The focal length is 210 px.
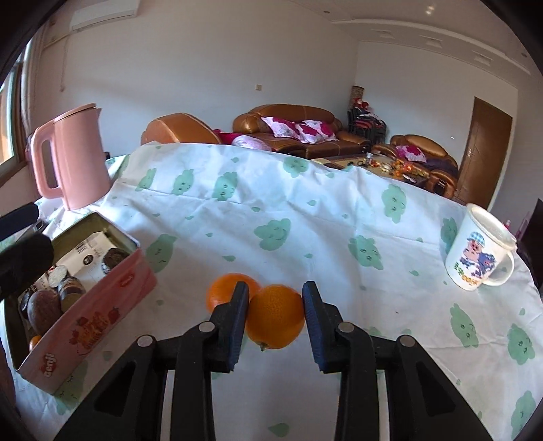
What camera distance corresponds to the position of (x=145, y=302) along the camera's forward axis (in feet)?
0.55

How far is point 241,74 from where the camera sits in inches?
83.55

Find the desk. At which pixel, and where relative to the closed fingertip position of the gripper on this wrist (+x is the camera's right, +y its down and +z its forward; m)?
(305, 217), offset (0.044, -0.060, 0.164)

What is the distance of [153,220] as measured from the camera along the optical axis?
0.887 feet

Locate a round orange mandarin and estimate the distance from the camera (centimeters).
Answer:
(276, 321), 10.3 centimeters

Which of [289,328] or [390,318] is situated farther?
[390,318]

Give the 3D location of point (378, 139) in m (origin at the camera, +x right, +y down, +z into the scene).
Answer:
(2.048, -1.853, 3.431)

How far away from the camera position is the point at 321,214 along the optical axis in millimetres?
311

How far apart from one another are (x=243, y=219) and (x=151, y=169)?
262 millimetres

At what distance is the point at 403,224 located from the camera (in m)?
0.29

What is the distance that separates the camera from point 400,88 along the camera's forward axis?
277.1 cm

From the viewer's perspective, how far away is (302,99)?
2.93 metres

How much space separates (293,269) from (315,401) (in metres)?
0.14

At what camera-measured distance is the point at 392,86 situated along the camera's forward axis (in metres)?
2.89

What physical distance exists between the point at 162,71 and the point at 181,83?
302 millimetres

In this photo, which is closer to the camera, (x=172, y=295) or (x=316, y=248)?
(x=172, y=295)

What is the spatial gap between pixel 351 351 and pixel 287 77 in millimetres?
3478

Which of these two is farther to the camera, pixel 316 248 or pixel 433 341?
pixel 316 248

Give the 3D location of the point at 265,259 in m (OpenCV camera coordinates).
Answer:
(-0.010, 0.029, 0.233)
